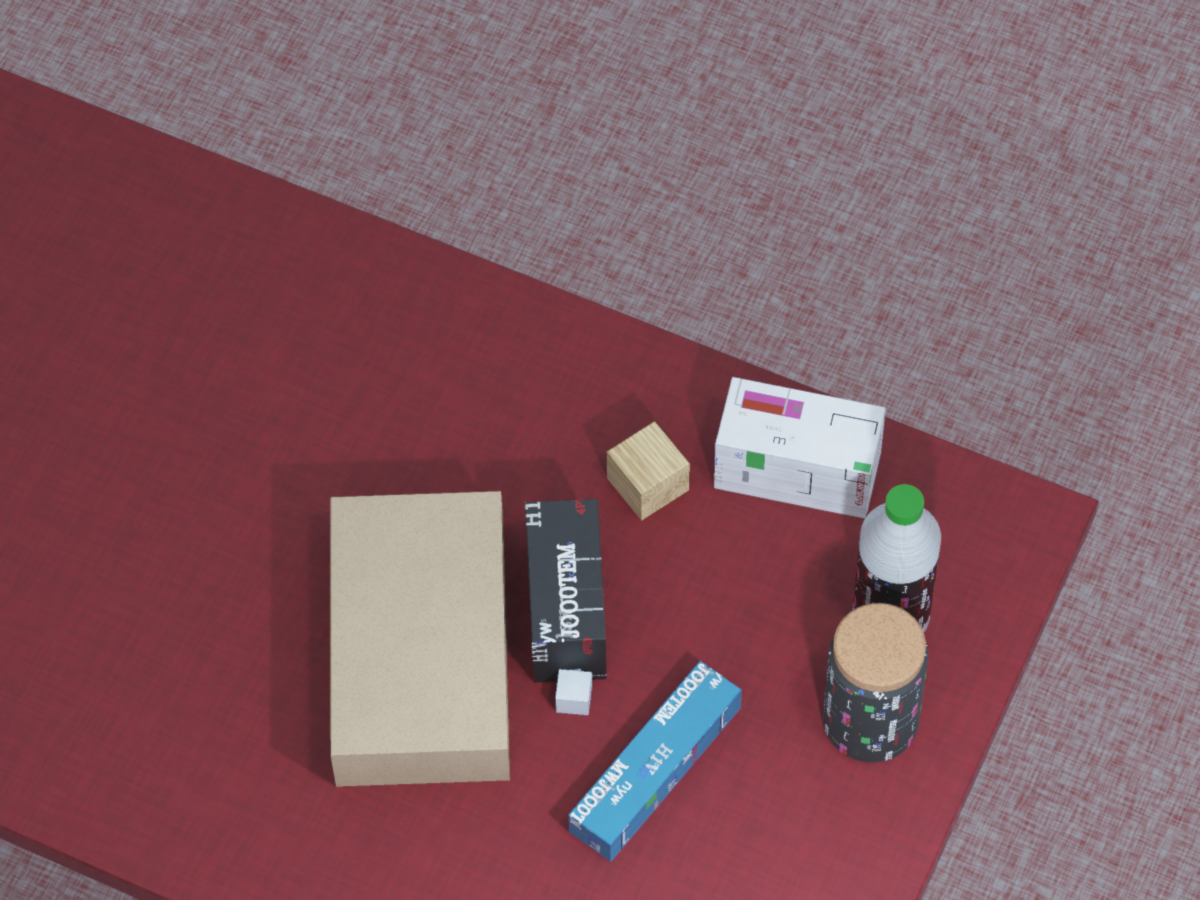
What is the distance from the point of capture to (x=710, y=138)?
455.0 centimetres

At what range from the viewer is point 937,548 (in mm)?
3117

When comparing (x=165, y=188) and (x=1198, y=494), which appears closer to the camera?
(x=165, y=188)

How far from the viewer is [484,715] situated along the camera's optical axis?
3.136 m

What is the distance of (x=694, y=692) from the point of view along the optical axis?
3173 mm

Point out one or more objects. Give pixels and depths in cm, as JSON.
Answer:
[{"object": "box", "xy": [655, 761], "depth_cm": 314.4}, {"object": "bottle", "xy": [899, 555], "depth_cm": 310.0}]

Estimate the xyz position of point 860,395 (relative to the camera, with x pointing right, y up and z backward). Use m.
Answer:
(0.293, 0.061, -4.384)

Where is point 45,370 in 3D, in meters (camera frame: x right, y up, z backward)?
(-0.478, 0.069, -3.367)

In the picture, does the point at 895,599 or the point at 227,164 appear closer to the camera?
the point at 895,599

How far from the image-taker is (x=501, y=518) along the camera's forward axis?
10.570 feet

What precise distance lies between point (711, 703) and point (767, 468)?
0.700 feet

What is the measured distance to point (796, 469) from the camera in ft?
10.632

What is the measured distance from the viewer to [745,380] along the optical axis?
326.1 centimetres

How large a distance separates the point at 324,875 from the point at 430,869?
3.36 inches

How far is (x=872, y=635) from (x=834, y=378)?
1343mm

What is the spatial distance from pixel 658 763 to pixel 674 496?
26.2cm

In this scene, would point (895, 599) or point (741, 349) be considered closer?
point (895, 599)

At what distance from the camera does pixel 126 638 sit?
10.640ft
